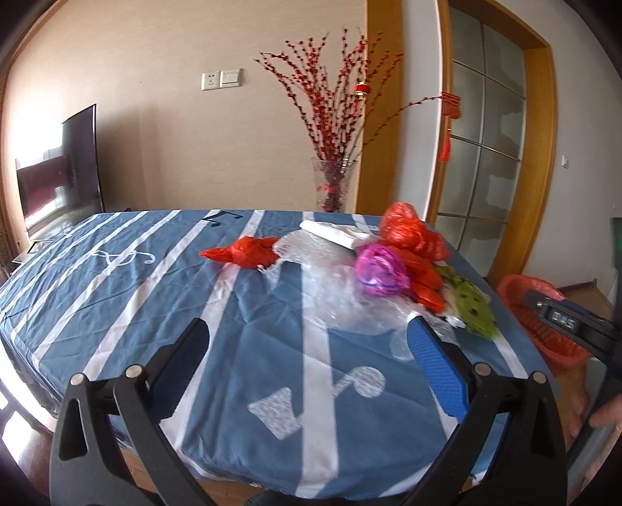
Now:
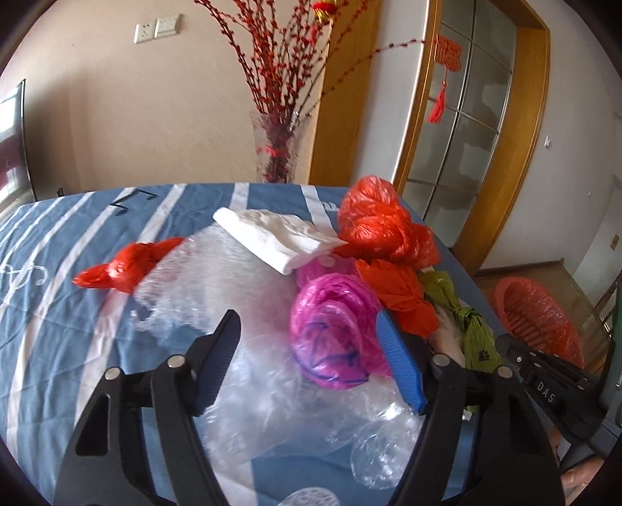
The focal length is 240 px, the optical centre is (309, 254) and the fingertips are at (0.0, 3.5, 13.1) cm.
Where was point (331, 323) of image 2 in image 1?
[377, 263]
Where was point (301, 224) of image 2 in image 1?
[356, 229]
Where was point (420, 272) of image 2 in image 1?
[435, 263]
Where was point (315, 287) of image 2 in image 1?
[367, 250]
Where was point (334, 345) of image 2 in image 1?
[379, 269]
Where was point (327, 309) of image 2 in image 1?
[375, 258]
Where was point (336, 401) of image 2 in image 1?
[380, 312]
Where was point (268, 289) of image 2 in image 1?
[340, 257]
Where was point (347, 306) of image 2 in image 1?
[386, 259]
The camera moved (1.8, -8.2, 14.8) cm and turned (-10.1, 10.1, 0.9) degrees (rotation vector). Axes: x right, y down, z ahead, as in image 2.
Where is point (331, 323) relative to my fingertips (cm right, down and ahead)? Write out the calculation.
In image 1: (377, 263)
Lens distortion: small
Without the rotation = (377, 263) rotated by (10.1, -10.1, -0.9) degrees = (333, 220)
Shift in y = 220 − 323 = -103 px
Pixels from centre = 220 − 254 = -34 px
Depth = (focal length × move down − pixels from centre × move ahead) / shift = (240 × (-8.2) − (-34) × 14.8) / (-103) = (-1968 − (-503.2)) / (-103) = -1464.8 / (-103) = 14.2 cm
Right of the camera = (x − centre x) × depth / focal length = (331 − 309) × 14.2 / 240 = 1.3 cm
Down from the camera = (y − centre y) × depth / focal length = (323 − 254) × 14.2 / 240 = 4.1 cm
From the fingertips = (right, down, depth) − fingertips = (1.3, 4.1, 14.2) − (0.0, 3.5, 13.1) = (1.3, 0.6, 1.1) cm
Would the fingertips close on that exact spot? maybe
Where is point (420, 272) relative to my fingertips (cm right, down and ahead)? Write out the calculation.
In image 1: (435, 263)
Lens distortion: large, but it has little effect on this depth
Without the rotation = (435, 263) rotated by (10.1, -10.1, -0.9) degrees = (386, 220)
Shift in y = 220 − 272 = -52 px
Pixels from centre = 220 − 254 = -34 px
Depth = (focal length × move down − pixels from centre × move ahead) / shift = (240 × (-8.2) − (-34) × 14.8) / (-52) = (-1968 − (-503.2)) / (-52) = -1464.8 / (-52) = 28.2 cm
Right of the camera ≈ 14.2 cm
Down from the camera ≈ 2.3 cm
From the fingertips = (right, down, depth) − fingertips = (14.2, 2.3, 28.2) − (0.0, 3.5, 13.1) = (14.2, -1.2, 15.1) cm
Would the fingertips close on that exact spot? no
